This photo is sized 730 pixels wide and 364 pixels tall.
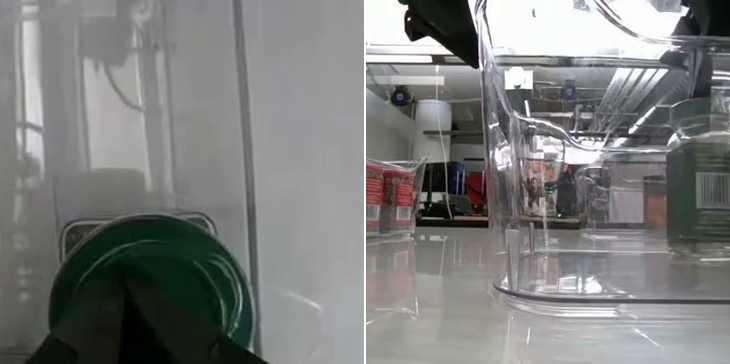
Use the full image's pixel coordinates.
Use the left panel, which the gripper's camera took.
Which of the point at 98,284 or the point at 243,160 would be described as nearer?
the point at 98,284

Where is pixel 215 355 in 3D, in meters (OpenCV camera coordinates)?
(0.004, 0.023, 0.070)

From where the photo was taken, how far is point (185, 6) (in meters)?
0.218

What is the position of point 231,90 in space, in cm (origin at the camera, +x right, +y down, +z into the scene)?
(1.9, -3.8, 22.1)

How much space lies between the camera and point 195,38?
0.219 meters

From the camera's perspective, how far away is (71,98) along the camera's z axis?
0.210 m

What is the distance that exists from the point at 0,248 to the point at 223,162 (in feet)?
0.327

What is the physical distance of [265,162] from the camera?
223 millimetres

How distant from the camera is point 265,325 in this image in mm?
222

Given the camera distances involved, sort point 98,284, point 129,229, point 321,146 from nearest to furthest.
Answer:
point 98,284 < point 129,229 < point 321,146

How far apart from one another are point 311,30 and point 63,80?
0.340 ft

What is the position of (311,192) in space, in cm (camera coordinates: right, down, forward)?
(5.1, 0.5, 22.6)

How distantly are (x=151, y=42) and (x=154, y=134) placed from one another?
3.8cm

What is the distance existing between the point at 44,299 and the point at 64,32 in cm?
11.2

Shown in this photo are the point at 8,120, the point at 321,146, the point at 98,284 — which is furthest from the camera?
the point at 321,146

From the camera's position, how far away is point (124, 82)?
214 millimetres

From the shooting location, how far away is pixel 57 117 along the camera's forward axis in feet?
0.685

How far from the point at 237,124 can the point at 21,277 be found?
0.361ft

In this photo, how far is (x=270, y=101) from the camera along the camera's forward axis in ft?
0.733

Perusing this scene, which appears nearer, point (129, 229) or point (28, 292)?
point (129, 229)

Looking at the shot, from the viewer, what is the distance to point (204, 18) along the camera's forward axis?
0.720 ft

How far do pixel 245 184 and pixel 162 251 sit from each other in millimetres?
103
